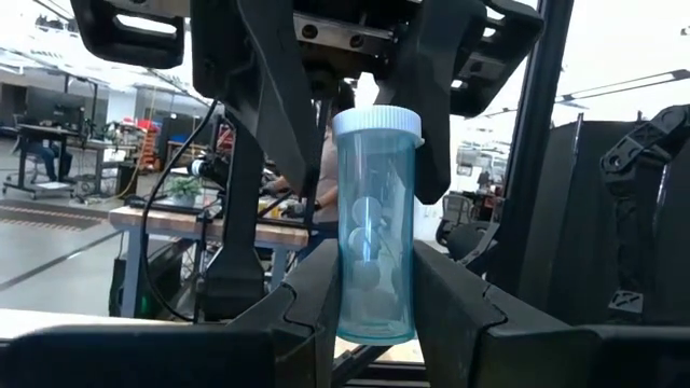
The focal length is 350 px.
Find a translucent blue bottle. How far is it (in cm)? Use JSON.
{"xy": [373, 216], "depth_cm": 9.7}
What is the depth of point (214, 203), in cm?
153.7
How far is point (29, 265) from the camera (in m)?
2.539
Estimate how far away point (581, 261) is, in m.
2.237
